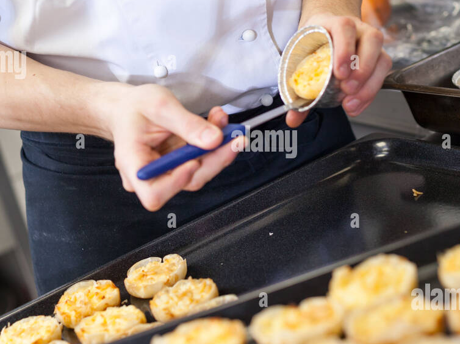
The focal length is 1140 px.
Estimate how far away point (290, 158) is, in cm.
131.1
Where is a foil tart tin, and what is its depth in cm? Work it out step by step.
Location: (296, 58)
Endpoints: (304, 27), (310, 108)
Size in pixels = sqrt((310 - 304)**2 + (108 - 27)**2) = 81 px
Actual size ~ 8.5 cm
Depth = focal length * actual size / size in pixels = 1140 * 8.5 / 81 = 119.6 cm
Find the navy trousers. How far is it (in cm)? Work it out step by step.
Location: (115, 214)
Endpoints: (28, 222), (352, 136)
Size in pixels = sqrt((352 - 28)**2 + (222 - 136)**2) = 335 px
Actual size ~ 37.6 cm
Depth = focal length * actual size / size in pixels = 1140 * 37.6 / 335 = 128.0 cm
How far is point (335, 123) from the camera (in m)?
1.37
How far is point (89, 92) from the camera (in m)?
1.16
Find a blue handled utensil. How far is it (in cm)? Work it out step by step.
Location: (198, 152)
Endpoints: (137, 177), (287, 106)
Size in pixels = sqrt((287 - 137)**2 + (177 - 106)**2) = 166 px
Actual size ~ 15.6 cm
Depth = focal length * actual size / size in pixels = 1140 * 15.6 / 166 = 107.1 cm
